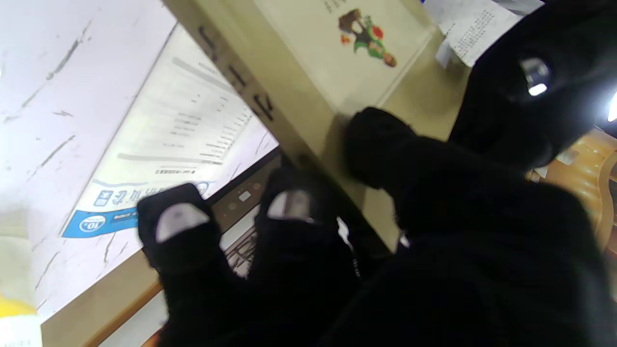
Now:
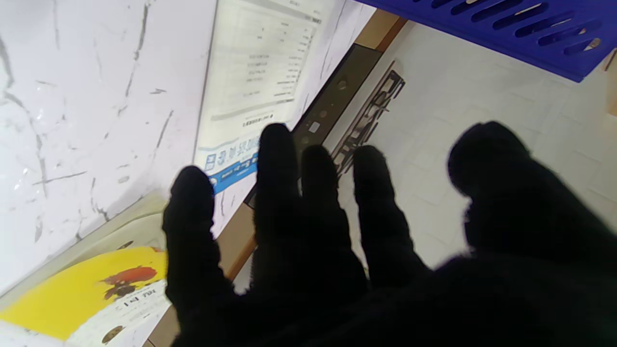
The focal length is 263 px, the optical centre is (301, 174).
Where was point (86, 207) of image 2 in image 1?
out of view
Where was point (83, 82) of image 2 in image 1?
out of view
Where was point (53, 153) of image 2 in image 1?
out of view
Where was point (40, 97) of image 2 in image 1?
out of view
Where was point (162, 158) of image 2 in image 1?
[43, 179]
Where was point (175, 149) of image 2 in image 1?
[65, 173]
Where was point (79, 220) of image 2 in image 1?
out of view
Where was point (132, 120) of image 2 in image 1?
[21, 131]
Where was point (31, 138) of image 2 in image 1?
out of view
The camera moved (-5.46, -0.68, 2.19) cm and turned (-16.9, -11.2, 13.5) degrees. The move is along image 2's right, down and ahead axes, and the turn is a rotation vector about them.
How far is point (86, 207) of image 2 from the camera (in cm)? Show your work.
Same point in image 1: out of view, so can't triangulate
Depth ≈ 21.6 cm
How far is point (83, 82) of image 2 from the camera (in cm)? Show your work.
Same point in image 1: out of view, so can't triangulate
Depth ≈ 16.8 cm
